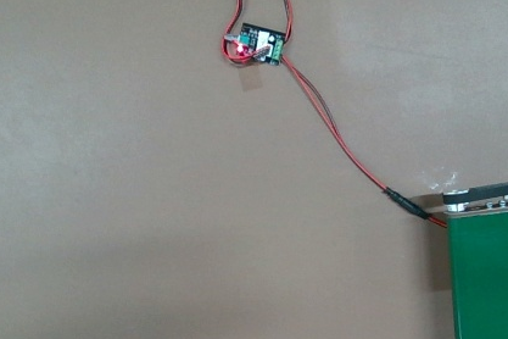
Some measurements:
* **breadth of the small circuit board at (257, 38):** 0.034 metres
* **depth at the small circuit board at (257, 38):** 0.517 metres
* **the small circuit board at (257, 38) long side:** 0.049 metres
